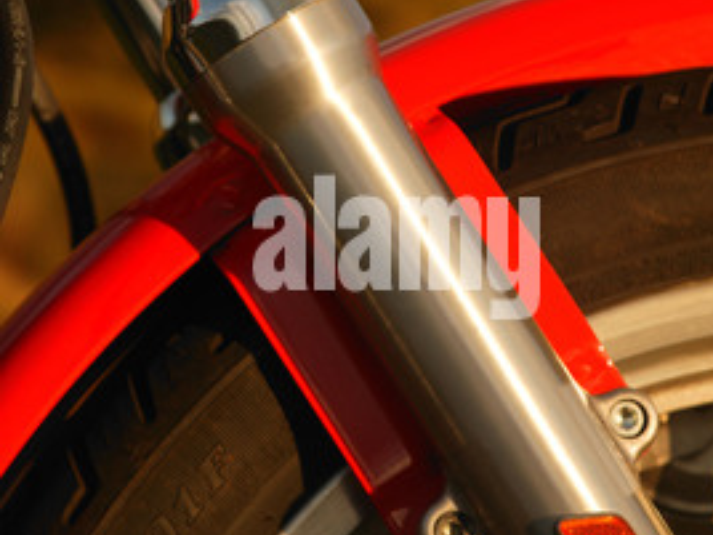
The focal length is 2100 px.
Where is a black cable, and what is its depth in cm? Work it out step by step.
Pixel: (65, 158)
Opposite edges: (35, 67), (86, 235)
Span in pixels = sqrt((86 - 35)^2 + (235 - 67)^2) = 176 px
Physical span ≈ 6.3 cm
Depth = focal length * physical span / span in pixels = 2100 * 6.3 / 176 = 75.2 cm
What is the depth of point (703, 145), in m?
0.64
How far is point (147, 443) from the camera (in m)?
0.61
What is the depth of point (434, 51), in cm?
61.2
